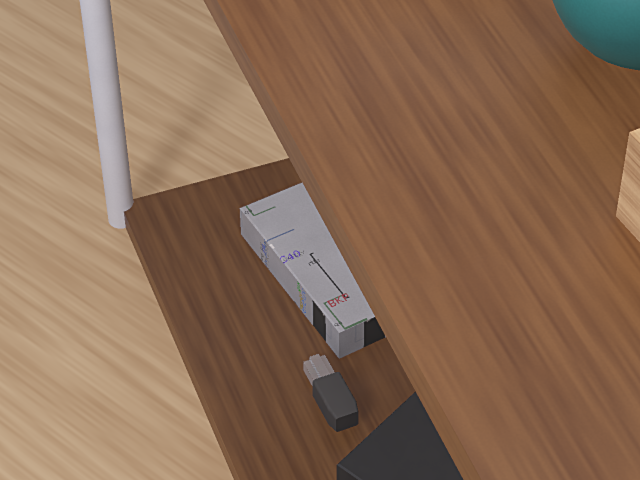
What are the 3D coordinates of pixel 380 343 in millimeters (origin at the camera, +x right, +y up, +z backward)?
(31, -53, -900)

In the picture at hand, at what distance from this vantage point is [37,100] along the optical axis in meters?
1.05

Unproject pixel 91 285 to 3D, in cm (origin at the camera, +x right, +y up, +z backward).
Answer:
(-12.3, -2.4, -94.7)

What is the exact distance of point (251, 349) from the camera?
898mm

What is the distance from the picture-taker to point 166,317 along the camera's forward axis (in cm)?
92.3

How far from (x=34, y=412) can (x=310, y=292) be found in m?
0.15

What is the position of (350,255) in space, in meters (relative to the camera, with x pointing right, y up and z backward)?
(0.009, -0.005, -0.542)

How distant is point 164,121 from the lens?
3.408 ft

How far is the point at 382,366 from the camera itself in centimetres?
88.9

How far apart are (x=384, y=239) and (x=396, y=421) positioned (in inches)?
11.74

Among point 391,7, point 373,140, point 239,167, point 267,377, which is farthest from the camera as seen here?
point 239,167

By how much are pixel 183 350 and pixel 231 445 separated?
6.7 cm

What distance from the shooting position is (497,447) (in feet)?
1.58

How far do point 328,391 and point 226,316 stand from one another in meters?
0.08

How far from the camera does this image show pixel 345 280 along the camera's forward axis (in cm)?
90.2

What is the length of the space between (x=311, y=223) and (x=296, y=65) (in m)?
0.34

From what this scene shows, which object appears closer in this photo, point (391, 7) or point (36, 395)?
point (391, 7)

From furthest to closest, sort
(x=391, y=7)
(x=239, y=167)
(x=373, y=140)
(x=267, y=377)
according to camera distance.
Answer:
(x=239, y=167)
(x=267, y=377)
(x=391, y=7)
(x=373, y=140)

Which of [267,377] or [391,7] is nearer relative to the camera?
[391,7]

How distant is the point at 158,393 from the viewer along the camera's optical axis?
894 mm

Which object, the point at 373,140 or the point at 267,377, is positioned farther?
the point at 267,377

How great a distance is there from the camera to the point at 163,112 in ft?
3.43

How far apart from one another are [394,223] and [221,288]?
0.39 m
